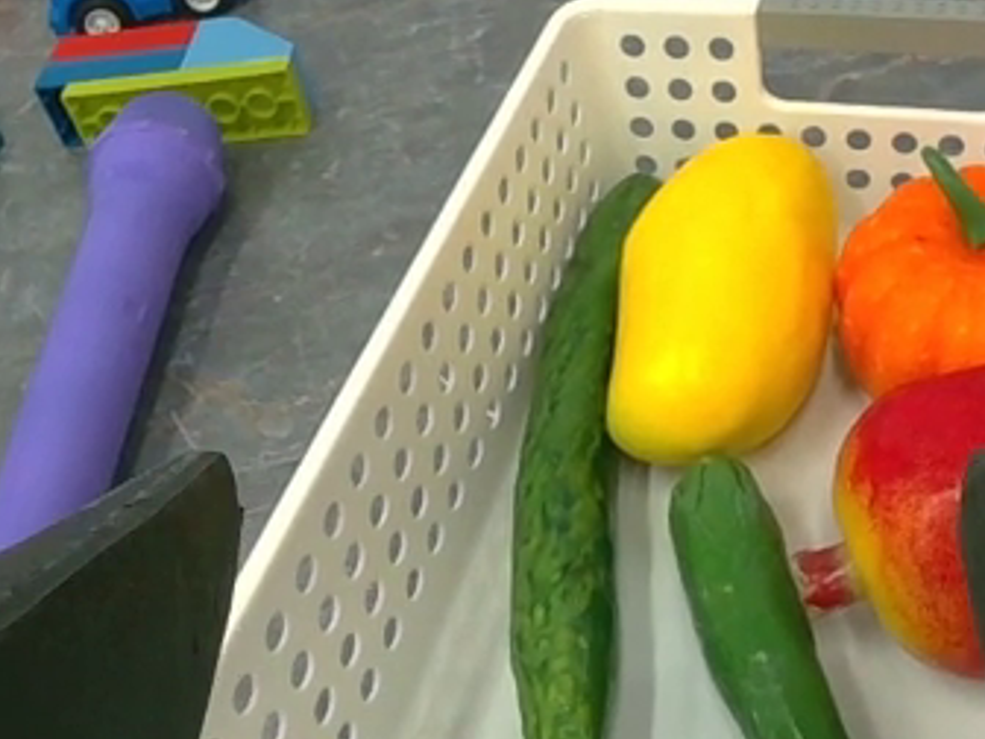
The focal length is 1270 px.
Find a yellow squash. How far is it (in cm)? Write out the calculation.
Location: (722, 282)
Opposite edges: (621, 291), (831, 311)
Size in the image = sqrt((831 - 621)^2 + (311 - 291)^2) = 211 px
Actual size: about 6.0 cm
Depth = focal length * actual size / size in the image = 1270 * 6.0 / 211 = 36.1 cm
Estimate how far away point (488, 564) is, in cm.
35.5
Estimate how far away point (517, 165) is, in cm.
37.6
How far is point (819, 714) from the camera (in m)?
0.286
